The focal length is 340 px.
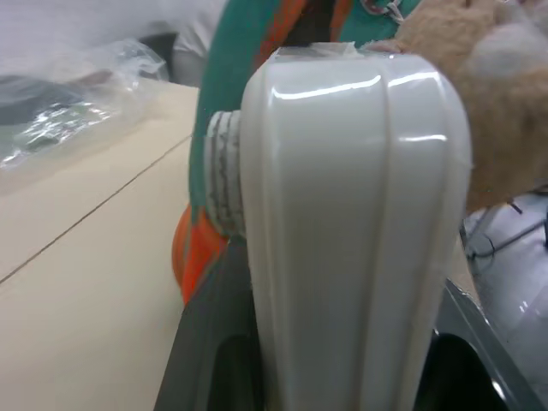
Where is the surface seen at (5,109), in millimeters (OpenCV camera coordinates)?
(-332, -121, 412)

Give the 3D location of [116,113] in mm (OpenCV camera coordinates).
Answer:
(-228, -135, 487)

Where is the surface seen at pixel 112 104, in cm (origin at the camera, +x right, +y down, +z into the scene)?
(-23.3, -14.8, 48.3)

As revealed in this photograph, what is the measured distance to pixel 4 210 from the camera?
334mm

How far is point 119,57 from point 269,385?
619mm

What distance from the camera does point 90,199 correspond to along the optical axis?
363mm

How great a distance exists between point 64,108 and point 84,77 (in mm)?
57

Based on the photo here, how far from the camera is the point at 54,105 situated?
436 millimetres

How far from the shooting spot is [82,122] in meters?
0.45

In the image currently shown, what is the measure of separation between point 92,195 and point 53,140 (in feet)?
0.40

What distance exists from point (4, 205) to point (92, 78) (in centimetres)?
22.7

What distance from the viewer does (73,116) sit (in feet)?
1.46

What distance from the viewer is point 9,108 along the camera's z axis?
1.355 feet

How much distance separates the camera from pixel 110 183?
0.39 m

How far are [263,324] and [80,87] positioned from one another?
0.51 metres

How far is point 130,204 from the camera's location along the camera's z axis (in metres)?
0.37

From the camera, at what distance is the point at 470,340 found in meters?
0.06
